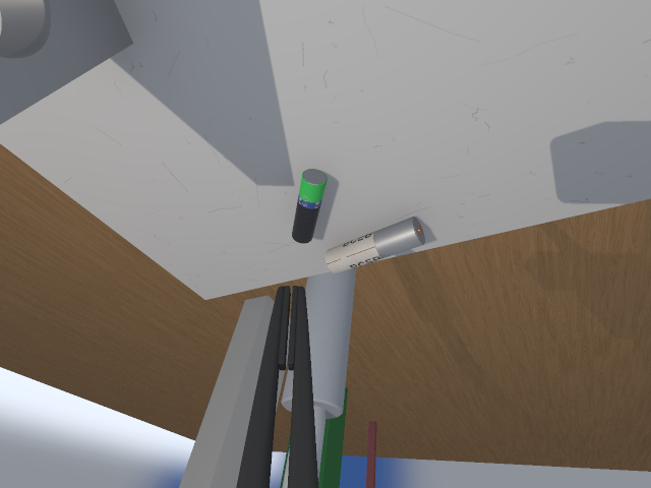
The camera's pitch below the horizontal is 42 degrees.
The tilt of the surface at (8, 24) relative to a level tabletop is 47 degrees.
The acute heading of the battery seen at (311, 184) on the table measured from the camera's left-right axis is 79 degrees.
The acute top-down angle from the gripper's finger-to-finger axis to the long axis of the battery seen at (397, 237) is 38 degrees.
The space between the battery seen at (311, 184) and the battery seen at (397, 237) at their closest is 16 mm.
